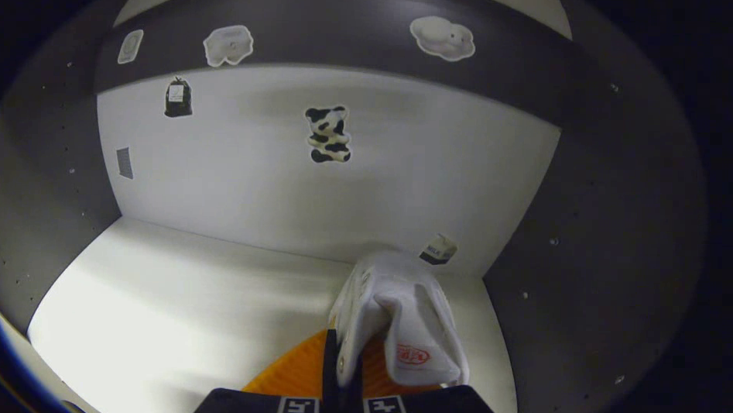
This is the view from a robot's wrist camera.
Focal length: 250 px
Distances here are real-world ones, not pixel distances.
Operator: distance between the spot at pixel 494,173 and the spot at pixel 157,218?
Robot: Somewhere around 378 millimetres.
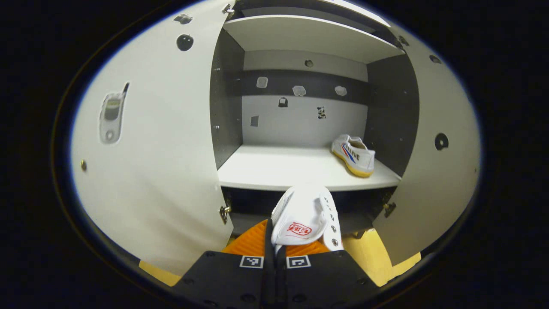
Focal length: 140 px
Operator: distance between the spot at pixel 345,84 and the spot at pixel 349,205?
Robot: Somewhere around 511 millimetres.
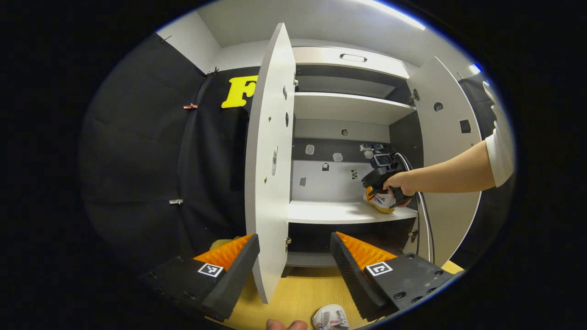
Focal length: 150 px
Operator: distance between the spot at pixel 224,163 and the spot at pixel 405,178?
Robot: Somewhere around 874 millimetres.
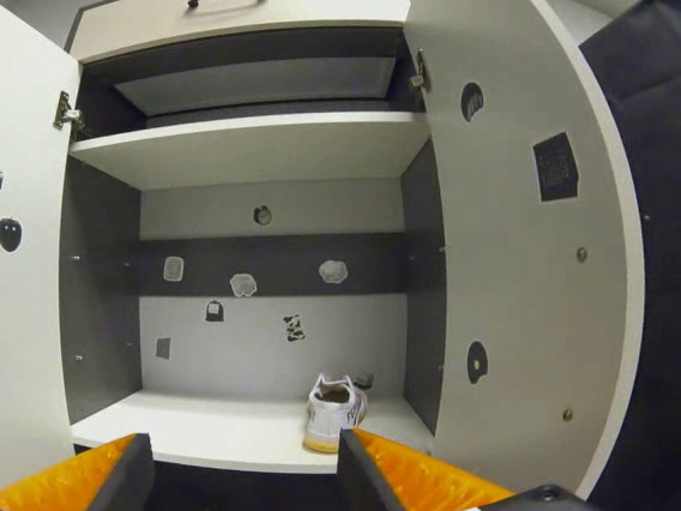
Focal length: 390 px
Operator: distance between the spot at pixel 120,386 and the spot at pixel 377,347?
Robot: Somewhere around 461 millimetres.
